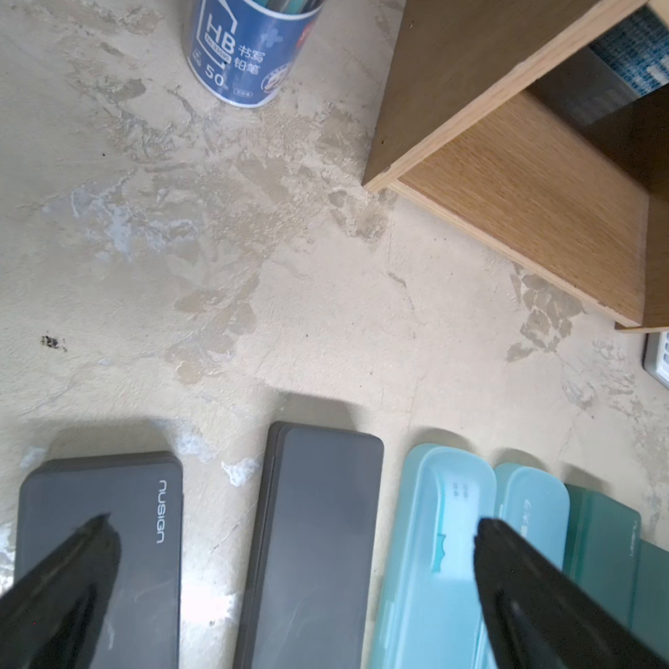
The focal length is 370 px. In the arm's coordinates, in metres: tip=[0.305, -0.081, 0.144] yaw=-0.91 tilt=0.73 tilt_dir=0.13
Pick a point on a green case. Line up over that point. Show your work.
Green case: pixel (657, 600)
Going straight down, the gripper lands at: (205, 451)
Gap right in the image ≈ 0.385 m
Gap up in the image ≈ -0.138 m
Image right, in the arm's axes = (cos(yaw), sin(yaw)) = (cos(-0.91), sin(-0.91)) = (0.614, -0.790)
Image up, in the arm's axes = (-sin(yaw), cos(yaw)) = (0.790, 0.614)
Move = gap right × image right + gap up × image up = 0.385 × (0.614, -0.790) + (-0.138) × (0.790, 0.614) = (0.127, -0.389) m
Goal = tip + move = (0.305, -0.081) + (0.127, -0.389) = (0.432, -0.470) m
Length of the move = √(0.127² + (-0.389)²) = 0.409 m
Lined up to begin with (within 0.02 m)? 0.409 ≥ 0.02, so no
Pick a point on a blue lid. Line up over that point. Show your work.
Blue lid: pixel (430, 623)
Going straight down, the gripper lands at: (205, 451)
Gap right in the image ≈ 0.143 m
Gap up in the image ≈ -0.107 m
Image right, in the arm's axes = (cos(yaw), sin(yaw)) = (cos(-0.91), sin(-0.91)) = (0.614, -0.790)
Image up, in the arm's axes = (-sin(yaw), cos(yaw)) = (0.790, 0.614)
Move = gap right × image right + gap up × image up = 0.143 × (0.614, -0.790) + (-0.107) × (0.790, 0.614) = (0.003, -0.179) m
Goal = tip + move = (0.305, -0.081) + (0.003, -0.179) = (0.308, -0.260) m
Length of the move = √(0.003² + (-0.179)²) = 0.179 m
Lined up to begin with (within 0.02 m)? 0.179 ≥ 0.02, so no
